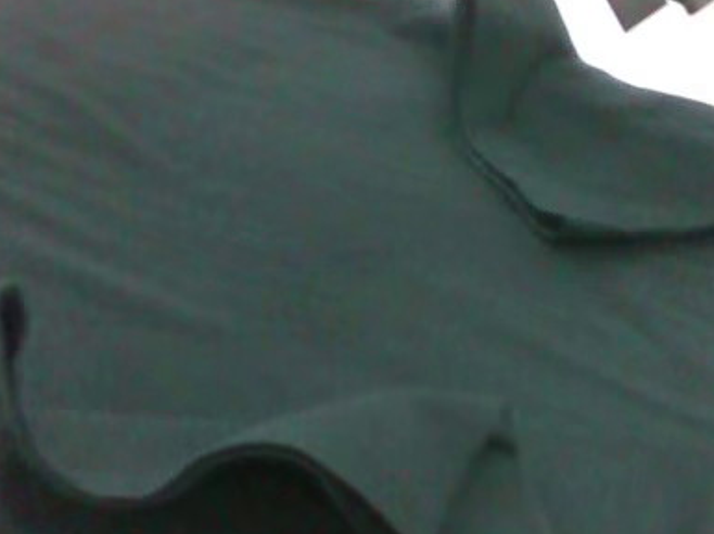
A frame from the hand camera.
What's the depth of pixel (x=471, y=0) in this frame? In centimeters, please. 52.4 centimeters.
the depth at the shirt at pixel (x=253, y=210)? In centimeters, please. 44.2 centimeters.
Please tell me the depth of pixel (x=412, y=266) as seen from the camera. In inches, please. 16.1 inches.
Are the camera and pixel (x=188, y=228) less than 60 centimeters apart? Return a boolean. True
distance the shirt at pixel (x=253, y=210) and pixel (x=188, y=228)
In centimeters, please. 2.8 centimeters.
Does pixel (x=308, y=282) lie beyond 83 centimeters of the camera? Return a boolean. False
